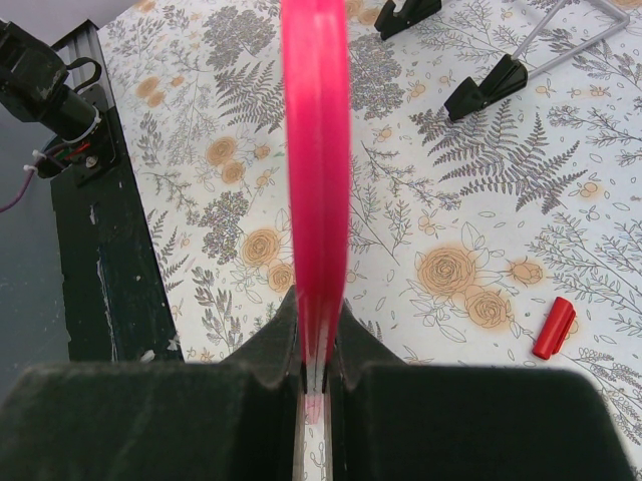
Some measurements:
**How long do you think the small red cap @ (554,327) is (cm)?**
Physically, the small red cap @ (554,327) is about 4.3 centimeters in length.

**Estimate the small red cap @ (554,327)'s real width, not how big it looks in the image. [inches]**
Width-wise, the small red cap @ (554,327) comes in at 0.6 inches.

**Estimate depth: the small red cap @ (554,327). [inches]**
In this image, the depth of the small red cap @ (554,327) is roughly 10.1 inches.

